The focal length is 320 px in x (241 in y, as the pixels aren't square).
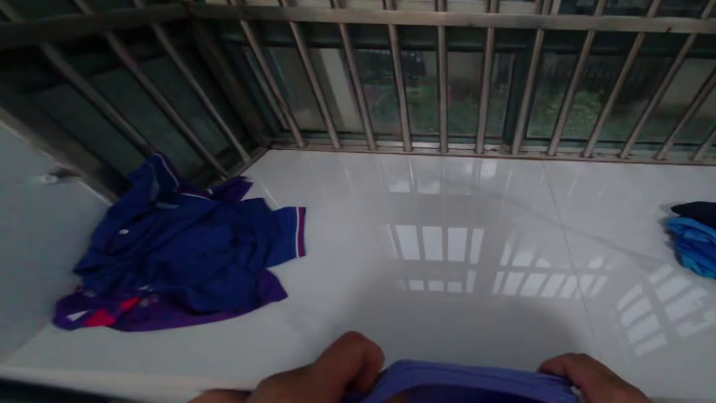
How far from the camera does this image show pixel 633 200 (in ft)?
2.555

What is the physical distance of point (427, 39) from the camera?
2.353 feet

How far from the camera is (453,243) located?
1.317 m

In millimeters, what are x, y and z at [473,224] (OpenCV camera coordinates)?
(444, 121, 1190)

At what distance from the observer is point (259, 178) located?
44.19 inches

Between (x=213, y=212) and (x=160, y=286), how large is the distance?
20.0 centimetres

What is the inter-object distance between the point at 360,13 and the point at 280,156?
1.822ft

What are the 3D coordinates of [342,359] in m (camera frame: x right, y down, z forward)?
(-0.005, 0.130, 0.221)

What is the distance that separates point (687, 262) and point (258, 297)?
0.761 meters

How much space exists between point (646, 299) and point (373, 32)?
6.881 ft

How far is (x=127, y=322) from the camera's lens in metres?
0.653

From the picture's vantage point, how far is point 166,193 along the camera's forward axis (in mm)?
760

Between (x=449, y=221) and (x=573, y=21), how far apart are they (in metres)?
0.906

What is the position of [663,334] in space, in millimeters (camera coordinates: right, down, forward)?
(1517, 920, 1293)

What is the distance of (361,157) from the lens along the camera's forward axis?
99.4cm

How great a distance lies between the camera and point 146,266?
0.703 m

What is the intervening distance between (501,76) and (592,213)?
62.3 cm

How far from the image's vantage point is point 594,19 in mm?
480
